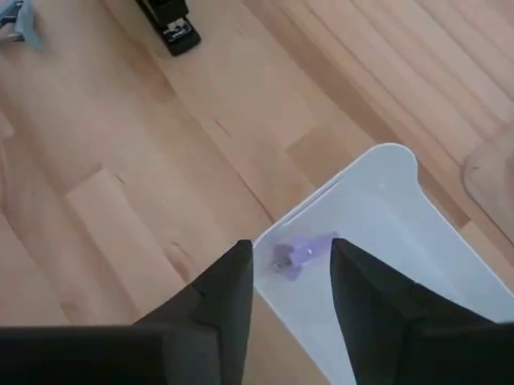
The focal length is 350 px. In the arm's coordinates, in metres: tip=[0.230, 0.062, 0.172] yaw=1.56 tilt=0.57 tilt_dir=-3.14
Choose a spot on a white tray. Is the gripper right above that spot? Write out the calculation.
White tray: at (393, 246)
Spot straight below the gripper: (277, 264)
Offset right in the picture ~ 0.100 m
Offset up in the picture ~ 0.015 m
Picture right, in the arm's axes = (cos(yaw), sin(yaw)) = (cos(1.56), sin(1.56)) = (0.011, 1.000)
Picture up, in the arm's axes = (-sin(yaw), cos(yaw)) = (-1.000, 0.011)
Move = offset right * picture right + offset up * picture up = 0.100 * (0.011, 1.000) + 0.015 * (-1.000, 0.011) = (-0.014, 0.100) m
Goal = tip + move = (0.230, 0.062) + (-0.014, 0.100) = (0.216, 0.162) m
Length of the move = sqrt((-0.014)**2 + 0.100**2) = 0.101 m
Lined up (within 0.02 m)? 0.101 >= 0.02, so no
